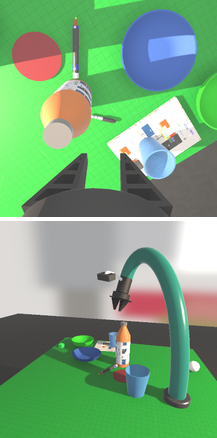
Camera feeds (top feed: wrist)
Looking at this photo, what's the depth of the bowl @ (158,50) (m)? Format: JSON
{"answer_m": 0.387}

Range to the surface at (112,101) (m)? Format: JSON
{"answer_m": 0.413}

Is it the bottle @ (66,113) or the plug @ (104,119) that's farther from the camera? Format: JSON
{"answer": "plug"}

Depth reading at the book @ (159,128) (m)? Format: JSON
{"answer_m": 0.430}

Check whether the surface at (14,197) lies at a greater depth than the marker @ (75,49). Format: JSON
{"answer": true}

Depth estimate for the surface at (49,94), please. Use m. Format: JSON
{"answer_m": 0.398}

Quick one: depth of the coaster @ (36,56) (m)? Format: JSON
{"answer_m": 0.371}

